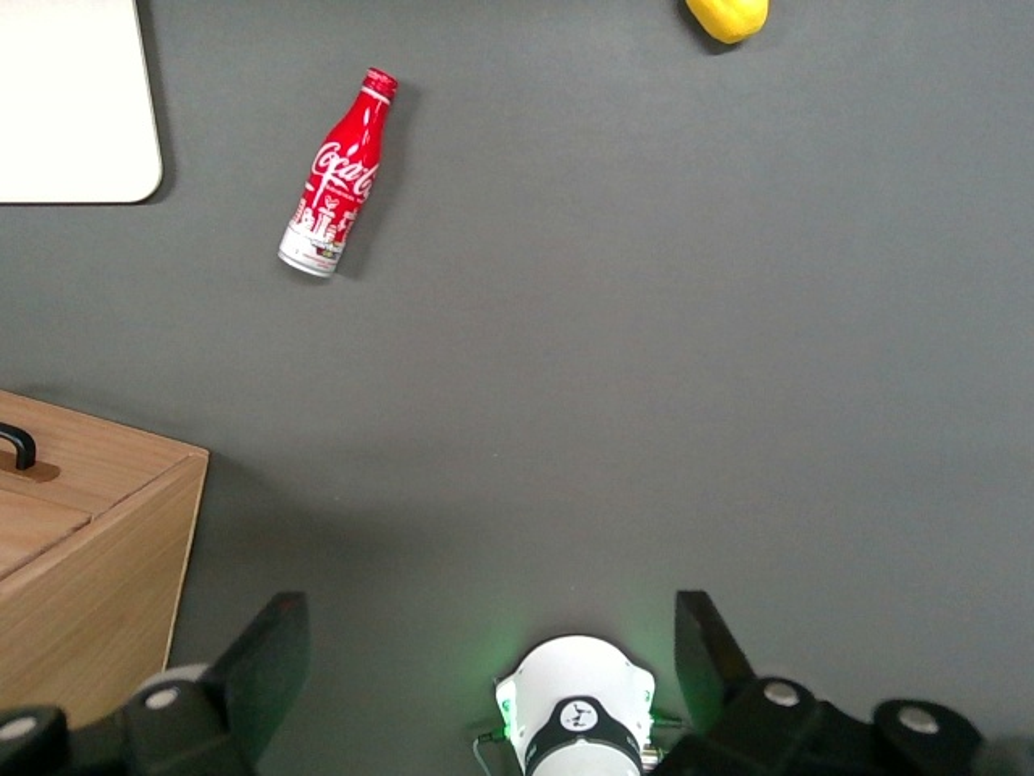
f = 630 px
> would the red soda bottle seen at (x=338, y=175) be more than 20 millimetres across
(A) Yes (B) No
(A)
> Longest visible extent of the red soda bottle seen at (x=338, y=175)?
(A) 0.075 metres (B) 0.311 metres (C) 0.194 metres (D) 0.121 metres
(C)
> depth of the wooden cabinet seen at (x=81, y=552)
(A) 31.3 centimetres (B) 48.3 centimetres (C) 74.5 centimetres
(B)
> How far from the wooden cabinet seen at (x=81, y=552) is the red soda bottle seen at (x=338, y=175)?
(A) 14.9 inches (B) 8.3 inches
(A)
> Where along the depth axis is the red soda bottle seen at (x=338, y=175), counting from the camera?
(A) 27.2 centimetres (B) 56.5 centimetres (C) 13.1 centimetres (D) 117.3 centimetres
(B)
